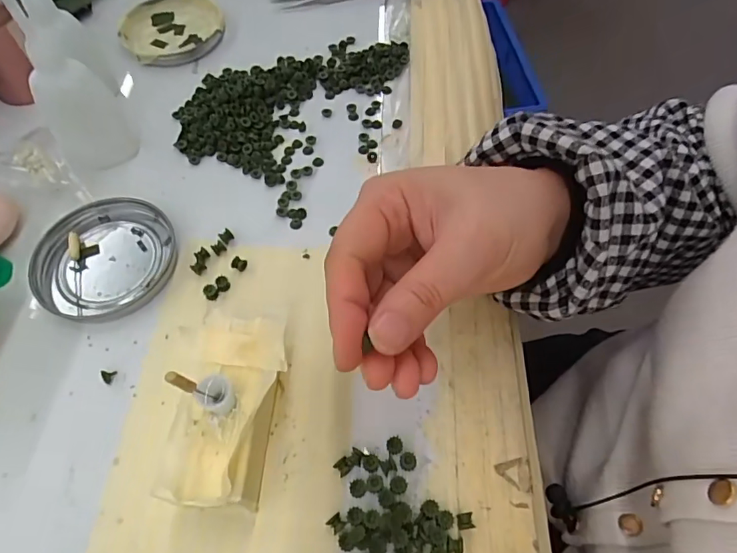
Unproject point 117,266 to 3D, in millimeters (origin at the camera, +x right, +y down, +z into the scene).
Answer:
(-146, -6, 280)

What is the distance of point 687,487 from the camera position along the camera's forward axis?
0.209 metres

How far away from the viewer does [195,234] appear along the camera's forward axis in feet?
0.949

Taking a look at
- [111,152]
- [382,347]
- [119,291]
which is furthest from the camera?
[111,152]

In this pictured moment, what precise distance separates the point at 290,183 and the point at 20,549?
0.228 metres

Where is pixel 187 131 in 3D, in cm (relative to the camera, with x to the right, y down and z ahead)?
(-12.3, -9.9, 32.8)

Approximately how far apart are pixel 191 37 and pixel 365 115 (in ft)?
0.542

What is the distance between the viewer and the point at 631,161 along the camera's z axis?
0.831 feet

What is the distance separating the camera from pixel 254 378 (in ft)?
0.704

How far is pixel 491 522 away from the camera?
0.215m

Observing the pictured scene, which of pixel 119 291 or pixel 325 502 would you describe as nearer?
pixel 325 502

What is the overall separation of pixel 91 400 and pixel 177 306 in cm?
6.2

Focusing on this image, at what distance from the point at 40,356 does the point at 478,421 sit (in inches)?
8.98

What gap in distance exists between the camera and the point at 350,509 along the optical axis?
0.706ft

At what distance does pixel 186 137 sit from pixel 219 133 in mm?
23

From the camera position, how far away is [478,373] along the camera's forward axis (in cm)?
25.0

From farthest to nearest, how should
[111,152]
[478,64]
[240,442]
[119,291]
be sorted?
1. [478,64]
2. [111,152]
3. [119,291]
4. [240,442]

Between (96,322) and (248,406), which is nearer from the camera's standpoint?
(248,406)

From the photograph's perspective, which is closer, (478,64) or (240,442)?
(240,442)

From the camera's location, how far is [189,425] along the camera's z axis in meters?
0.205

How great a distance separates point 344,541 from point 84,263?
211 millimetres

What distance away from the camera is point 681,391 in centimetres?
22.6

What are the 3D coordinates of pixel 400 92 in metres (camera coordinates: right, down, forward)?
(0.023, -0.133, 0.350)
